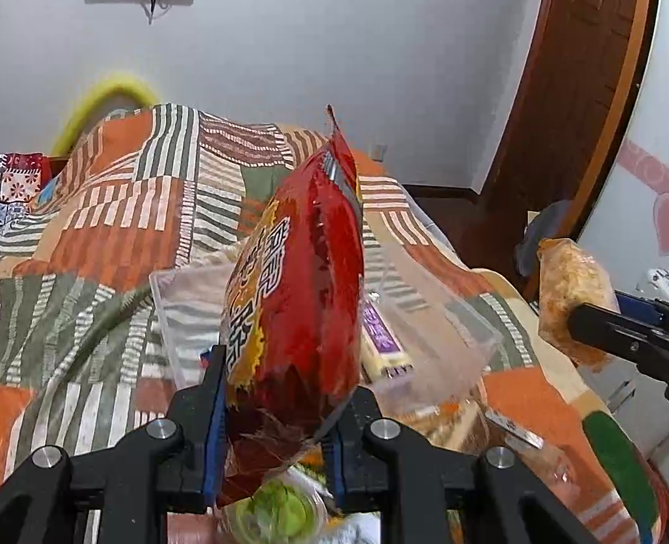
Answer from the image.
**Question:** Give me the depth of the orange-and-green striped patchwork bedspread at column 100, row 255.
**Answer:** 0.409m

**Question:** Find the distance between the spot at column 403, row 176 and the camera.
**Answer:** 2.169m

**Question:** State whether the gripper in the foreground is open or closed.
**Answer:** The gripper is partly open, with its jaws closed around a packet.

**Question:** Of the quilt at column 125, row 230 and the spot at column 112, row 44, is the latter farther from the camera? Reply YES or NO.
**Answer:** YES

**Question:** Is it the case that the bag at column 297, row 292 is closer to the camera than the spot at column 564, row 129? Reply YES or NO.
**Answer:** YES

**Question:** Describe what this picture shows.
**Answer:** A black gripper holds up a shiny snack packet above a bed with a patterned cover, where a clear plastic bin and other packaged items lie, while another gripper at the right holds a smaller packet.

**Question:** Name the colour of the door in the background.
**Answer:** Dark brown

